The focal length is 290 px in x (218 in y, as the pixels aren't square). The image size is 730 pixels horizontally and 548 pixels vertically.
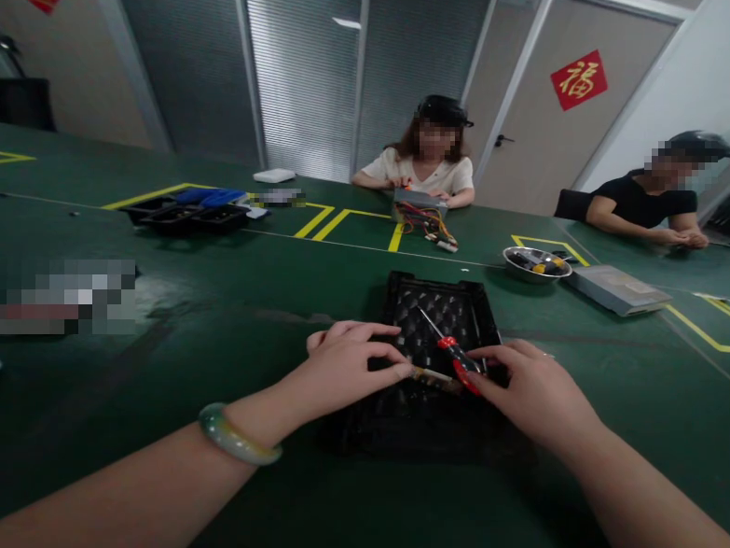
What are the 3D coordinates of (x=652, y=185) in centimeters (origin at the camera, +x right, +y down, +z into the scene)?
(128.8, -53.4, 108.0)

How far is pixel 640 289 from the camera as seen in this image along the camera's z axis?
1.723 feet

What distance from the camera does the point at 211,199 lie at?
0.749 m

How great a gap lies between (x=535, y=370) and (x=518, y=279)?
1.361ft

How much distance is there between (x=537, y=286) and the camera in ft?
1.901

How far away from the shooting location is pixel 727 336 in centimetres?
45.6

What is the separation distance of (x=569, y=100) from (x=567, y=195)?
166.7 cm

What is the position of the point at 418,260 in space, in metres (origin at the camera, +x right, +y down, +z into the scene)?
(0.127, -0.042, 0.664)

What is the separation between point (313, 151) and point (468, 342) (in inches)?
143.76

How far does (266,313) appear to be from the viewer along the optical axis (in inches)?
18.29

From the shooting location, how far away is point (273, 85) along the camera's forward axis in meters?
2.950

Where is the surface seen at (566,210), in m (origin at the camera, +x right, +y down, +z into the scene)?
(1.166, -0.493, 1.497)

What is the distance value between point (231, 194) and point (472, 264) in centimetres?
61.8

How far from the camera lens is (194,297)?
494 mm

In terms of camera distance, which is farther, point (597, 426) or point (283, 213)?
point (283, 213)

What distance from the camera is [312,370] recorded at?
0.287 metres

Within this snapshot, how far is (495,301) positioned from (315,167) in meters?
3.500

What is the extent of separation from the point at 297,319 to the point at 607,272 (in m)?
0.718

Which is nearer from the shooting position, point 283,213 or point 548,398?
point 548,398

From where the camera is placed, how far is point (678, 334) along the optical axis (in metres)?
0.440
